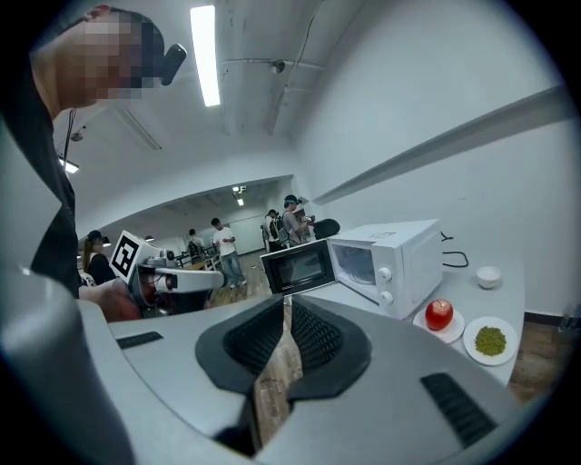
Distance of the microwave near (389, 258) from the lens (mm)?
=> 300 mm
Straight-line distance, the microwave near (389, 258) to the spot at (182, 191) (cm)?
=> 320.9 cm
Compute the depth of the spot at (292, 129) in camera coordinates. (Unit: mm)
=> 2561 mm
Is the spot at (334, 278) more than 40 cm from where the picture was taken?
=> yes
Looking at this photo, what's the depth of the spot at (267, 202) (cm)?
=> 464.7 cm
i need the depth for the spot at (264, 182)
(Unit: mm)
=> 2946 mm
